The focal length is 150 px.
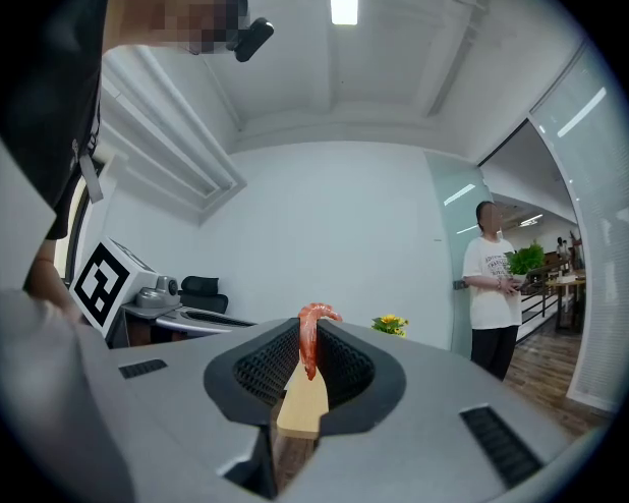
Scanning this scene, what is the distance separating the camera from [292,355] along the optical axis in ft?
0.314

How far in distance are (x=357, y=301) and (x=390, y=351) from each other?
46.89 inches

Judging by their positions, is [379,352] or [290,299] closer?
[379,352]

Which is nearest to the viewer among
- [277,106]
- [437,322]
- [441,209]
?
[437,322]

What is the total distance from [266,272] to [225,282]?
420 millimetres

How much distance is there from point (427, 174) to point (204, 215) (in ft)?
7.845

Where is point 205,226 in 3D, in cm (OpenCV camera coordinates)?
(-113.9, -25.5, 138.1)

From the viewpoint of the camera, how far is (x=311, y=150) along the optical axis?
140.7 centimetres

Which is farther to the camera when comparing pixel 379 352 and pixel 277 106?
pixel 277 106

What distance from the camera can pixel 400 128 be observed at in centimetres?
157.0

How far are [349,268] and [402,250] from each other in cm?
48.0

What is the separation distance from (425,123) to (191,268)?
3545 millimetres

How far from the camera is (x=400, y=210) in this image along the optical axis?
1.243 m

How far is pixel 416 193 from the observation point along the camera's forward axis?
1251 millimetres

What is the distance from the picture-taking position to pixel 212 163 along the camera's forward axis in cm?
105.6

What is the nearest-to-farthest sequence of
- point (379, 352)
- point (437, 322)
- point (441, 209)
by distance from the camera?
point (379, 352) < point (437, 322) < point (441, 209)

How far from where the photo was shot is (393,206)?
1.254 metres

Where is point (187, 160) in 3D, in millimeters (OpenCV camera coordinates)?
(-1103, -790, 977)

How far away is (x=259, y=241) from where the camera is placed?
1306 mm

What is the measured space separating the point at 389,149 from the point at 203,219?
6.945 feet

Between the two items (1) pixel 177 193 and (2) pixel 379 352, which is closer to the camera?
(2) pixel 379 352

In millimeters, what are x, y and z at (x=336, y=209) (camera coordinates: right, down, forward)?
(190, -366, 1290)

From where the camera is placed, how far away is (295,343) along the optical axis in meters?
0.101
